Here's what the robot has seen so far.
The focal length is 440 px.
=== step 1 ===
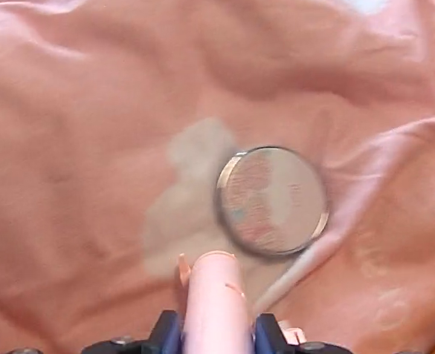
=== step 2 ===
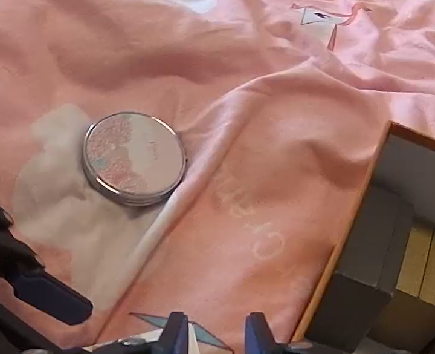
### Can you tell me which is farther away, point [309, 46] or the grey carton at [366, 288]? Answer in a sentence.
Between point [309, 46] and the grey carton at [366, 288], the object deeper in the scene is point [309, 46].

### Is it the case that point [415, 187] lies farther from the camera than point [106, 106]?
no

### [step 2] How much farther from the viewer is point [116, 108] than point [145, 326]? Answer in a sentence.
Relative to point [145, 326], point [116, 108] is further back by 0.085 m.

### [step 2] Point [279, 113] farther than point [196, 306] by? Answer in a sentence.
Measured from the camera, point [279, 113] sits behind point [196, 306] by 0.077 m.

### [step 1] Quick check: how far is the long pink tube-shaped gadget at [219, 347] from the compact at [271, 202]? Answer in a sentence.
The distance of the long pink tube-shaped gadget at [219, 347] from the compact at [271, 202] is about 0.183 m.

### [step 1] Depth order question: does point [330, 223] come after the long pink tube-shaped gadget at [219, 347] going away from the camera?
yes

